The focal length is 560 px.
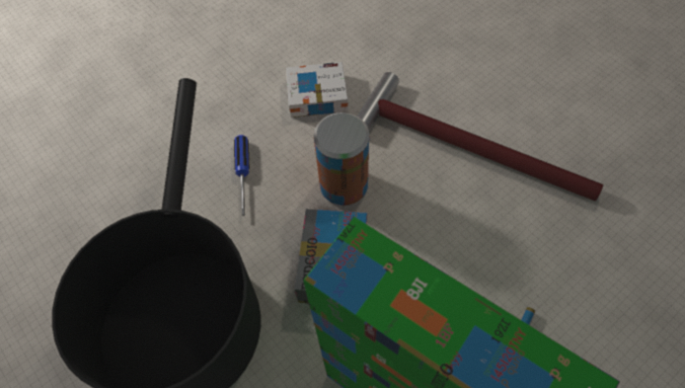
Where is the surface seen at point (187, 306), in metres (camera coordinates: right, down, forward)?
(-0.190, 0.137, 0.676)

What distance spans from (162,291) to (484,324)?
46.0 centimetres

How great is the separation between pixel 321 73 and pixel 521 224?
35.4 cm

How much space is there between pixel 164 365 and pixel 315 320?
11.42 inches

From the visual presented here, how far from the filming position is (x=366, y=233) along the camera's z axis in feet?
1.258

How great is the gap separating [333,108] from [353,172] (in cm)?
17.1

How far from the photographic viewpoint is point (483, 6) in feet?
3.018

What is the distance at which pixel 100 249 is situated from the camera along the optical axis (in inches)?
24.35

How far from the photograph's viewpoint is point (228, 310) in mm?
672

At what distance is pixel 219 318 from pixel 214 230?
12.1 cm

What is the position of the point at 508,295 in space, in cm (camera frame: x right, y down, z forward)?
(20.1, 12.3, 67.7)

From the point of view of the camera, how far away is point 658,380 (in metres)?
0.624

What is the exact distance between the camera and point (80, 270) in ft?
1.982

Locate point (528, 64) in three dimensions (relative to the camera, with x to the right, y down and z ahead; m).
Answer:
(0.283, -0.197, 0.856)

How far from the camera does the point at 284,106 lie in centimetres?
83.0

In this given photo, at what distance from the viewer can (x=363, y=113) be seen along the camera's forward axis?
78.6 cm

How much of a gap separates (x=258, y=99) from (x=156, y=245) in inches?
11.00

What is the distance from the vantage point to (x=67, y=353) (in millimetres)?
552
